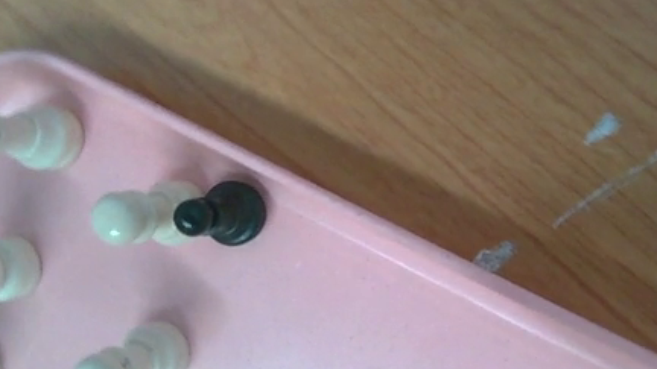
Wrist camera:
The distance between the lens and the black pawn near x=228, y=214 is 13.4 cm.
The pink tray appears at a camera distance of 14.3 cm.
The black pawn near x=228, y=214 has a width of 1.4 cm.
